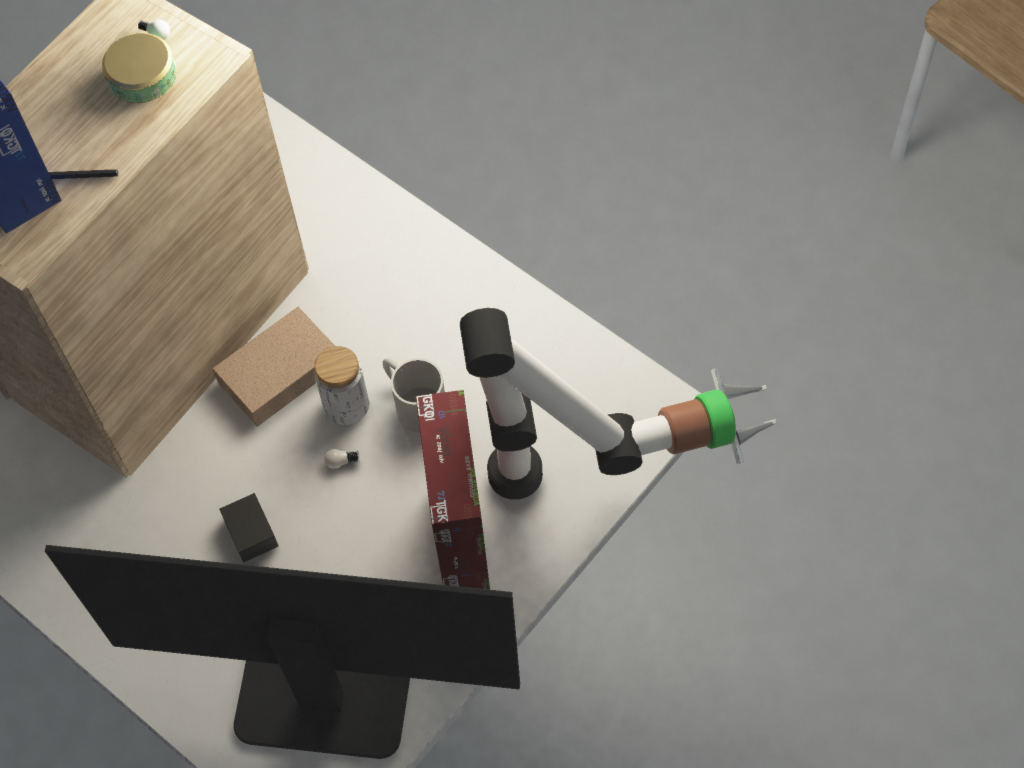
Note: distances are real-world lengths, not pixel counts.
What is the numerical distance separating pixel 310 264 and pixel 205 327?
0.251m

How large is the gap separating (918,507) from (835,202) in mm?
722

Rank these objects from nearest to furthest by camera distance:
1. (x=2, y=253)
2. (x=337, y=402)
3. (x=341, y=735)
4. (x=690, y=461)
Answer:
(x=2, y=253) < (x=341, y=735) < (x=337, y=402) < (x=690, y=461)

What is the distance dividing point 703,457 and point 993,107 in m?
1.086

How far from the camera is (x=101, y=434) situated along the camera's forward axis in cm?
229.2

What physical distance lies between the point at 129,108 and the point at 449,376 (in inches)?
24.95

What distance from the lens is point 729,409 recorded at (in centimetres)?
226.6

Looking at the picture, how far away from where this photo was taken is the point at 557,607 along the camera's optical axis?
328.0cm

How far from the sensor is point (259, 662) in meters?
2.271

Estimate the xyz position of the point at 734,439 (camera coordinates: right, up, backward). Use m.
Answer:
(0.297, -0.074, -2.287)

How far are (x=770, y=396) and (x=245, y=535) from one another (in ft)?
4.797

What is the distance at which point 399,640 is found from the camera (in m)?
2.034

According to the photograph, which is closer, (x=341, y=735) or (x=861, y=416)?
(x=341, y=735)

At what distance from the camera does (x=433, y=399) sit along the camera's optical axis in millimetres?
2146

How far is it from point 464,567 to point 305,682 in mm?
248

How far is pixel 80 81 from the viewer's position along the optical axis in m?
2.095

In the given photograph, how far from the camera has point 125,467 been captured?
239.3 cm

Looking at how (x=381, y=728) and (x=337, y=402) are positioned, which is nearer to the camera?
(x=381, y=728)

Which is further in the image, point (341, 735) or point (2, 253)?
point (341, 735)

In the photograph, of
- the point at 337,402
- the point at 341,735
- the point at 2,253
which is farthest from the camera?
the point at 337,402

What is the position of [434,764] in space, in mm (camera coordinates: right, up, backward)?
(-142, -698, -3147)

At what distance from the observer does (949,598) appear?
326.4 cm

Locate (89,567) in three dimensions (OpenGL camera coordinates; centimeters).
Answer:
(-47.7, -20.7, -193.6)
